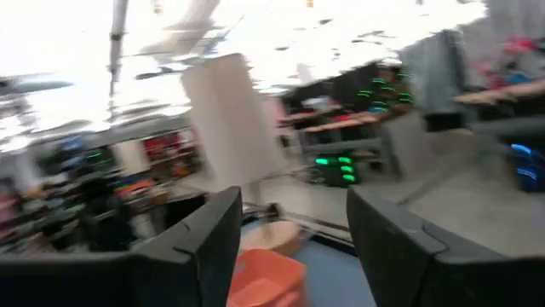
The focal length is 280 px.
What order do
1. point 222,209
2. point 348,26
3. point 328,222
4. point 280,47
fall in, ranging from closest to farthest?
1. point 222,209
2. point 328,222
3. point 348,26
4. point 280,47

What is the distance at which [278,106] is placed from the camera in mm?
4180

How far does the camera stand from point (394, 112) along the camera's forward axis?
131.67 inches

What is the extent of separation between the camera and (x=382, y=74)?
3.395 meters

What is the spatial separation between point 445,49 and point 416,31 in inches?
18.30

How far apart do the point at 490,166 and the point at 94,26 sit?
5130 millimetres

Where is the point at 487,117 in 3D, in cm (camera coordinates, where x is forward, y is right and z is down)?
(279.4, 219.9, -36.3)

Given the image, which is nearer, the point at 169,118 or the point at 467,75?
the point at 467,75

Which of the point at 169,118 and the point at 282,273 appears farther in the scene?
the point at 169,118

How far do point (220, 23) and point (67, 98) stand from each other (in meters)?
2.430

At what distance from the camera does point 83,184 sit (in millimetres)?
544

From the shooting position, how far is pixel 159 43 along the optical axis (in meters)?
4.126

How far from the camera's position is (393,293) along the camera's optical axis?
0.076 m

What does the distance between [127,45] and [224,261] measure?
4.571 meters

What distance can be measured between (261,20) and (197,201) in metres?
3.019

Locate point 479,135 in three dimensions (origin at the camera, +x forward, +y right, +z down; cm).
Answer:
(279.9, 212.4, -18.2)

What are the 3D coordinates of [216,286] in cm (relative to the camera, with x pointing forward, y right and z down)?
(7.1, -1.4, 3.4)

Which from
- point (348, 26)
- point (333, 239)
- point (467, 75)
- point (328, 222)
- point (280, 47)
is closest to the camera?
point (333, 239)

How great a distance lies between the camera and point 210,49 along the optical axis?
4433 millimetres

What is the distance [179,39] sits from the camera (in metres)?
4.265

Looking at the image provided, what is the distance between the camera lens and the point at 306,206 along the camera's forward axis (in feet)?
11.073

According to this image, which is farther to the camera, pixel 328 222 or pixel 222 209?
pixel 328 222

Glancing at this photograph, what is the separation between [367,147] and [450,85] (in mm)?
1191
